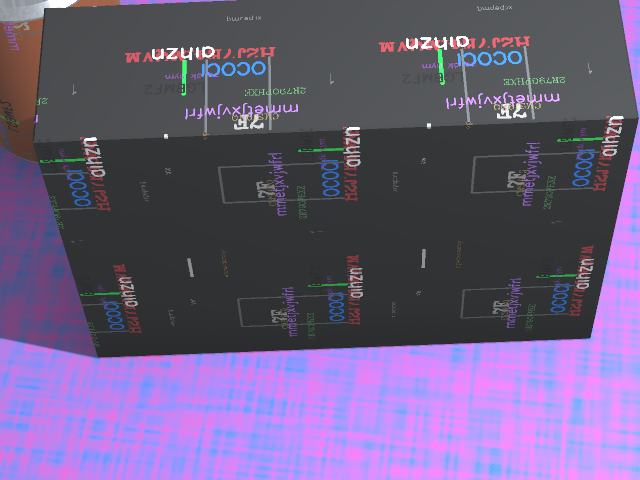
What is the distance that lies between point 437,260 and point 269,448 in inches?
4.32

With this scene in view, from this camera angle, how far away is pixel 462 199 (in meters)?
0.606

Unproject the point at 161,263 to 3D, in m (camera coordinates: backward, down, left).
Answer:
(-0.638, 0.009, 0.063)

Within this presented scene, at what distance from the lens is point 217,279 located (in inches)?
25.56

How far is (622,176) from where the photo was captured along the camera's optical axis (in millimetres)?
596

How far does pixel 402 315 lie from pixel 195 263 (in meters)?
0.095

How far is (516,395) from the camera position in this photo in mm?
685

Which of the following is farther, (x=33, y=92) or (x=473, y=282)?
(x=33, y=92)

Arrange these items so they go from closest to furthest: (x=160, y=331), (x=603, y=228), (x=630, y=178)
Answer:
1. (x=603, y=228)
2. (x=160, y=331)
3. (x=630, y=178)

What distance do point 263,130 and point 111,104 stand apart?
5.6 cm

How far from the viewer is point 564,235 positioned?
0.629 meters

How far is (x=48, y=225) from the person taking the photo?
740 millimetres

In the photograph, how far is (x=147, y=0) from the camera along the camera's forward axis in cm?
81.3

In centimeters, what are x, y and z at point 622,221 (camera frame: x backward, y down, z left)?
(-73.2, -0.8, -13.8)

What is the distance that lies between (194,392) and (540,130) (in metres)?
0.207

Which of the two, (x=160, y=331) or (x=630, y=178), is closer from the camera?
(x=160, y=331)

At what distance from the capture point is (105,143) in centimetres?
57.0

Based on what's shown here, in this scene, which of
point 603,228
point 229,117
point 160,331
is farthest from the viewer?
point 160,331

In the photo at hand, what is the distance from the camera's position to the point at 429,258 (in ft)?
2.100

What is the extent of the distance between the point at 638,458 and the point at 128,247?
22.8 centimetres

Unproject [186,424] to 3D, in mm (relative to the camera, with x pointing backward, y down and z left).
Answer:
(-683, 78, 57)

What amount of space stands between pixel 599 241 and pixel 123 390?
21.3 cm
